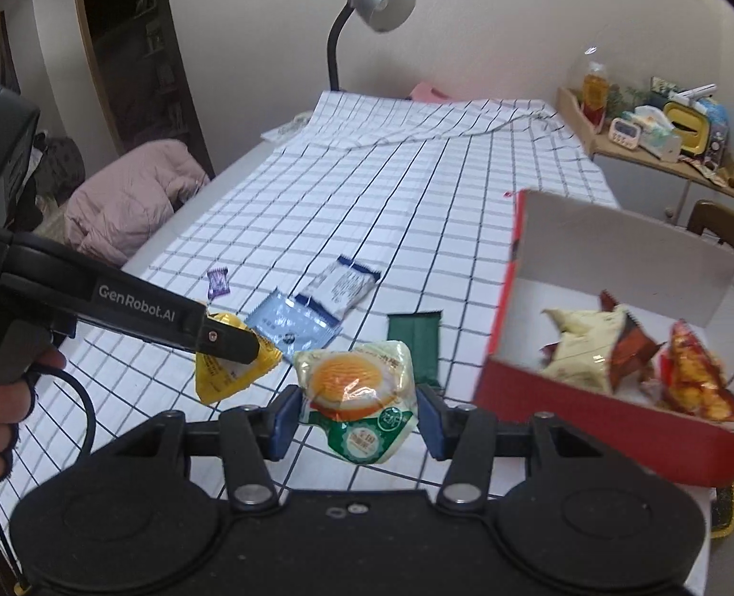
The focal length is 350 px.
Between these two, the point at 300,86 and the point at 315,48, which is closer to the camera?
the point at 315,48

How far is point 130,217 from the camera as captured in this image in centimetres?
86.3

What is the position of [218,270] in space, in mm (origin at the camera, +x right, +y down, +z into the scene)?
(-193, -37, 432)

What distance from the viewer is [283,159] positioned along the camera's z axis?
70.1 centimetres

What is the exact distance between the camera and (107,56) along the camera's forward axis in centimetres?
197.0

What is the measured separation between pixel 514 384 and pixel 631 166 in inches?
29.75

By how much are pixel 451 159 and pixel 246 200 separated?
0.384 m

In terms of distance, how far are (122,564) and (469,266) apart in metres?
0.410

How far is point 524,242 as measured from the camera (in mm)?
346

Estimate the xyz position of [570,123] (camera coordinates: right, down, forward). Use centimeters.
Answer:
(51.7, -44.8, 71.6)

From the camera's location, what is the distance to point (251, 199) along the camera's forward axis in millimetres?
586

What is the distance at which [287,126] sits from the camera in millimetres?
883

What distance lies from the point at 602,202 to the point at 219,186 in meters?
0.716

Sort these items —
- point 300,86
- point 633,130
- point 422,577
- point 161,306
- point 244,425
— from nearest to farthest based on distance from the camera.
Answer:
point 422,577 < point 244,425 < point 161,306 < point 633,130 < point 300,86

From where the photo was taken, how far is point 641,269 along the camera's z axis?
0.967 ft

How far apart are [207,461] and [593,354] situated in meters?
0.314

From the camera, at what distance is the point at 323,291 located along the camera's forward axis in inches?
14.68

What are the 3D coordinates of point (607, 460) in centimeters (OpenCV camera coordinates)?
(5.3, 3.5, 5.8)

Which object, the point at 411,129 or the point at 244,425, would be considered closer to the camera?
the point at 244,425

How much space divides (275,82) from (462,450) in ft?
4.097

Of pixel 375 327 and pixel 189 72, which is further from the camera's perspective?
pixel 189 72

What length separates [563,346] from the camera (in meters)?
0.224

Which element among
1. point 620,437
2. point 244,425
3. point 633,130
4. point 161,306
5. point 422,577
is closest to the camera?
point 422,577
